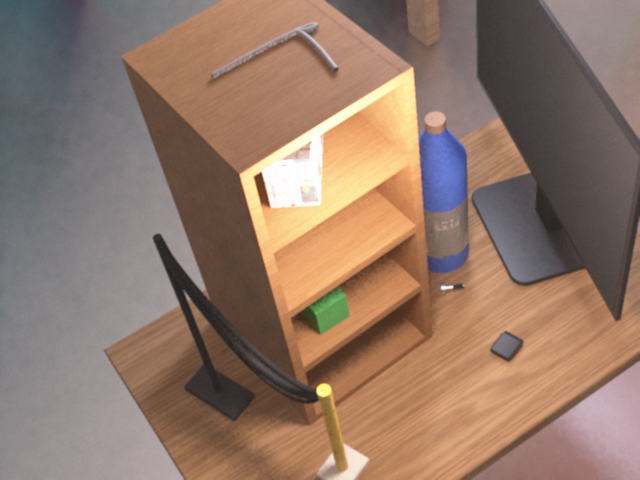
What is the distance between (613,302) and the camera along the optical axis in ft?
4.68

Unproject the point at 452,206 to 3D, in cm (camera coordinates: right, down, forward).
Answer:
(20.1, -5.1, 153.7)

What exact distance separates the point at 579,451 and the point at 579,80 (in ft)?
3.62

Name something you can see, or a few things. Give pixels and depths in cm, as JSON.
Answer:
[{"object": "bottle", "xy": [444, 195], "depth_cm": 151.2}, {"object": "monitor", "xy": [559, 154], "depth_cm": 147.2}]

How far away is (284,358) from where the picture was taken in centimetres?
140.5

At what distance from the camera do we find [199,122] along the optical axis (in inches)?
44.92

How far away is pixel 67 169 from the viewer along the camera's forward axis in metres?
2.90

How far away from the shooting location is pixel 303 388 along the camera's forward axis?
1.32 meters

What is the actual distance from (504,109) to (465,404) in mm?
501

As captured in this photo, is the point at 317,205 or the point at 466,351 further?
the point at 466,351

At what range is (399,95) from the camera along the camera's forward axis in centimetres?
118.8

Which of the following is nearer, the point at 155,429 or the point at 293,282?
the point at 293,282

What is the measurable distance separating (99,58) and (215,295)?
183.5 cm

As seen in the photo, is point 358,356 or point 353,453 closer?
point 353,453

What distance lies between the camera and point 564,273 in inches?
63.93

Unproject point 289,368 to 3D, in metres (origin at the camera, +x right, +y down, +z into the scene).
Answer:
(-0.043, 0.180, 1.414)

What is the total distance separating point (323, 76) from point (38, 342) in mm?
1604

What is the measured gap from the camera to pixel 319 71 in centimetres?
117.0
